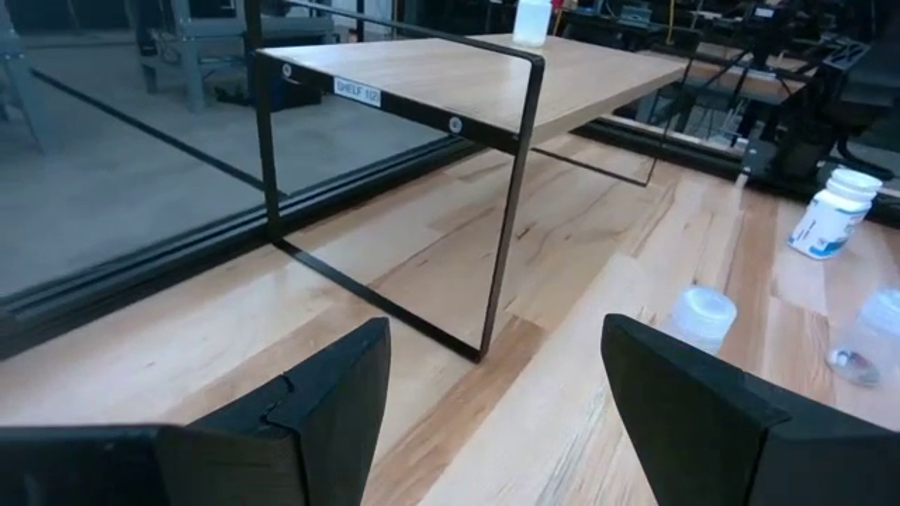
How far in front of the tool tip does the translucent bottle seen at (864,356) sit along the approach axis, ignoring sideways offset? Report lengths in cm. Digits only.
17.4

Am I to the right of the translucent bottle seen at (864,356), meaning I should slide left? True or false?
False

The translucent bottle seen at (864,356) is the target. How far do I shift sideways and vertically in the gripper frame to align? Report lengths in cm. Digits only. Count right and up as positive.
27.2, -11.5

